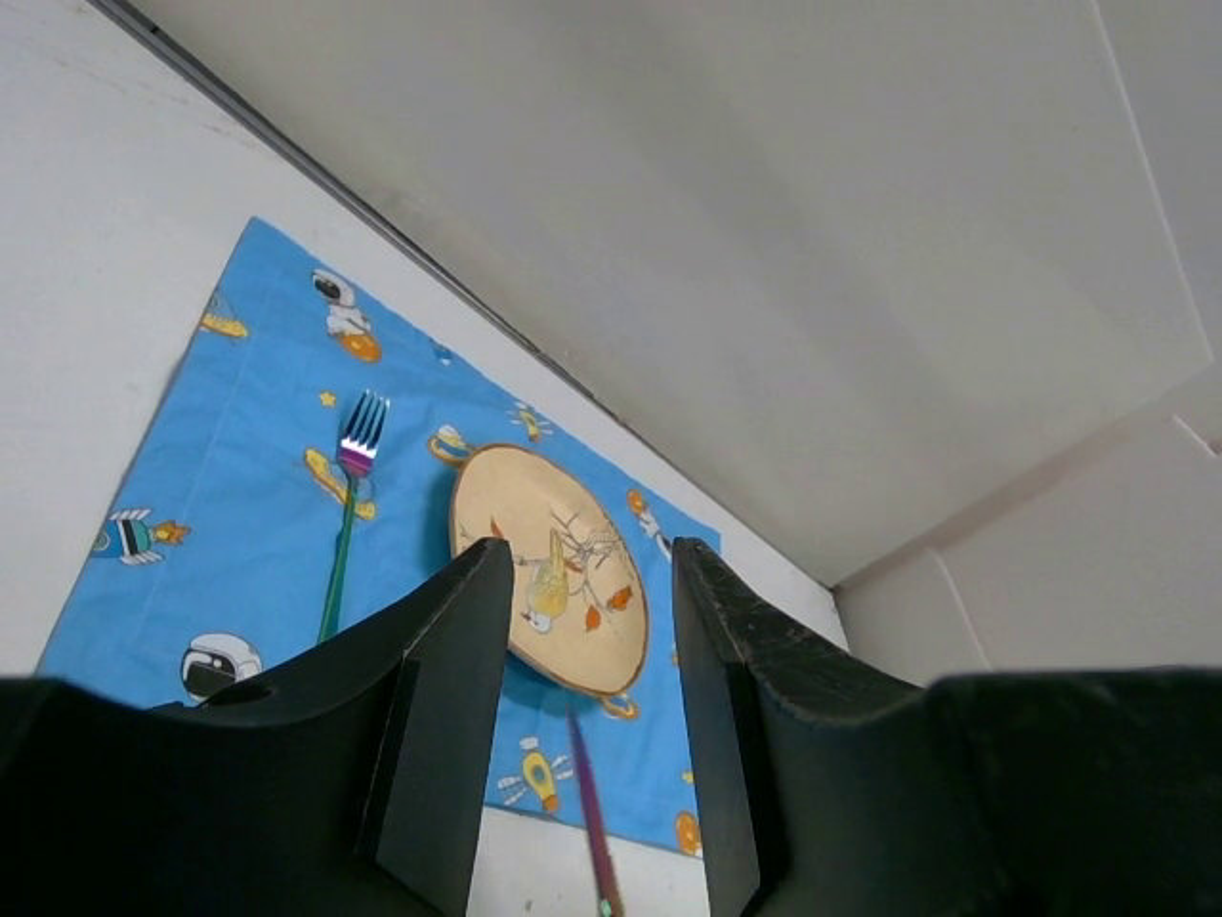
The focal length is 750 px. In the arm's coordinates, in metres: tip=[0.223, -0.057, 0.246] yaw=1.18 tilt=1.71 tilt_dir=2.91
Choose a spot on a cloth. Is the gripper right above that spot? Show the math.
Cloth: at (201, 587)
Where the gripper would land: (86, 894)
Gap right in the image ≈ -0.017 m (as if seen from straight overhead; perspective puts the point's pixel right of the landing spot)
Gap up in the image ≈ 0.128 m
Image right, in the arm's axes = (cos(yaw), sin(yaw)) = (cos(1.18), sin(1.18)) = (0.381, 0.925)
Image up, in the arm's axes = (-sin(yaw), cos(yaw)) = (-0.925, 0.381)
Move = gap right × image right + gap up × image up = -0.017 × (0.381, 0.925) + 0.128 × (-0.925, 0.381) = (-0.125, 0.033) m
Target = tip + move = (0.223, -0.057) + (-0.125, 0.033) = (0.098, -0.024) m
Length of the move = √((-0.125)² + 0.033²) = 0.129 m
Lined up (within 0.02 m)? 0.129 ≥ 0.02, so no
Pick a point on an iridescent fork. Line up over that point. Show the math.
Iridescent fork: at (363, 434)
Where the gripper would land: (86, 894)
Gap right in the image ≈ 0.022 m
Gap up in the image ≈ 0.283 m
Image right, in the arm's axes = (cos(yaw), sin(yaw)) = (cos(1.18), sin(1.18)) = (0.381, 0.925)
Image up, in the arm's axes = (-sin(yaw), cos(yaw)) = (-0.925, 0.381)
Move = gap right × image right + gap up × image up = 0.022 × (0.381, 0.925) + 0.283 × (-0.925, 0.381) = (-0.253, 0.128) m
Target = tip + move = (0.223, -0.057) + (-0.253, 0.128) = (-0.030, 0.071) m
Length of the move = √((-0.253)² + 0.128²) = 0.284 m
Lined up before the move (within 0.02 m)? 0.284 ≥ 0.02, so no
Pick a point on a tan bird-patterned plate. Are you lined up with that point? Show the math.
Tan bird-patterned plate: at (579, 629)
Where the gripper would land: (86, 894)
Gap right in the image ≈ 0.223 m
Gap up in the image ≈ 0.244 m
Image right, in the arm's axes = (cos(yaw), sin(yaw)) = (cos(1.18), sin(1.18)) = (0.381, 0.925)
Image up, in the arm's axes = (-sin(yaw), cos(yaw)) = (-0.925, 0.381)
Move = gap right × image right + gap up × image up = 0.223 × (0.381, 0.925) + 0.244 × (-0.925, 0.381) = (-0.141, 0.299) m
Target = tip + move = (0.223, -0.057) + (-0.141, 0.299) = (0.082, 0.242) m
Length of the move = √((-0.141)² + 0.299²) = 0.331 m
Lined up (within 0.02 m)? 0.331 ≥ 0.02, so no
